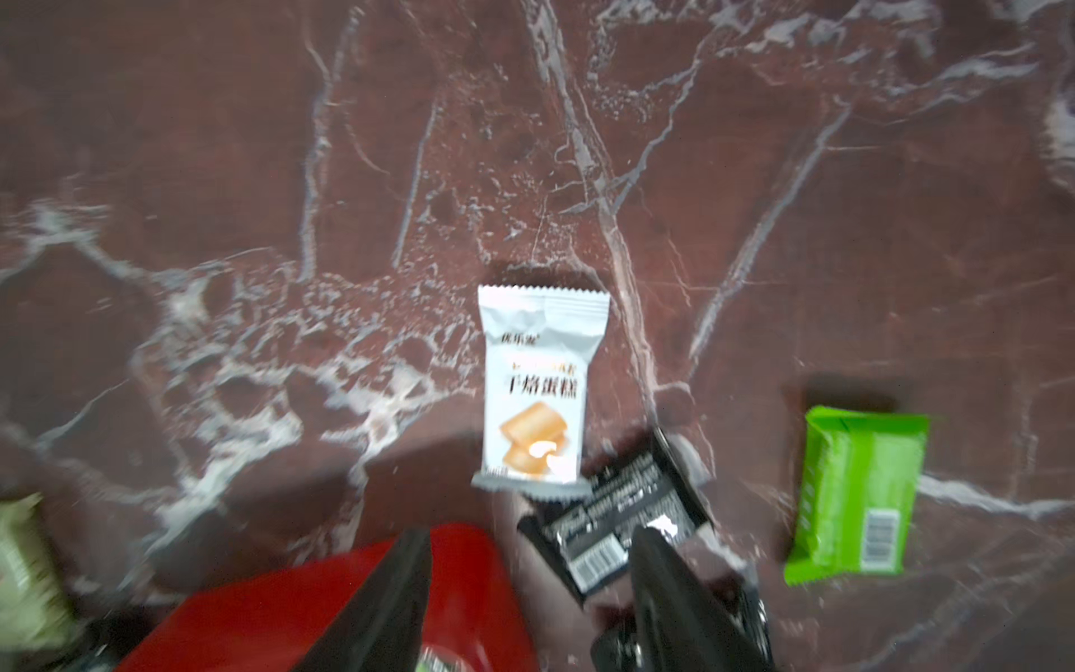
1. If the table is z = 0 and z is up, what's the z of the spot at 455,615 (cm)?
4.5 cm
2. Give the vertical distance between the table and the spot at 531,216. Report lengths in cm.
0.0 cm
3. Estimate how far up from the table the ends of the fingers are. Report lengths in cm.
8.6 cm
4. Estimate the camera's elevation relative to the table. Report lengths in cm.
16.9 cm
